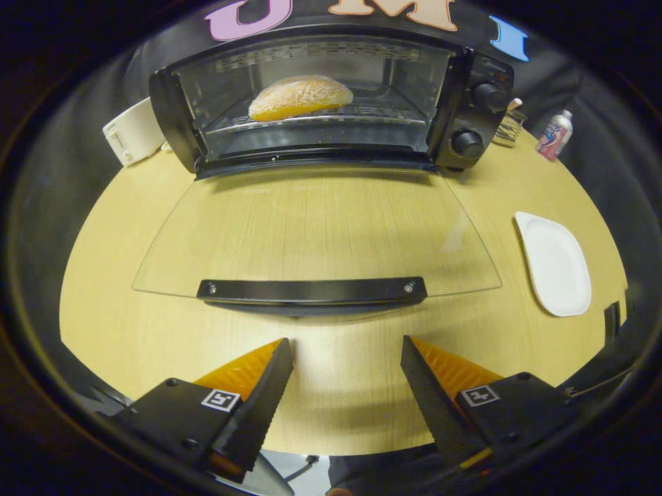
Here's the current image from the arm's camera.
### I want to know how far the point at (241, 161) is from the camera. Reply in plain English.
Somewhere near 22.0 centimeters.

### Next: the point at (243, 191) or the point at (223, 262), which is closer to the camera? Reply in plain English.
It's the point at (223, 262).

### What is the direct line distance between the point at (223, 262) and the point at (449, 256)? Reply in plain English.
Roughly 20.9 centimeters.

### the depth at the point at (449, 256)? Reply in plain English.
Somewhere near 19.0 centimeters.

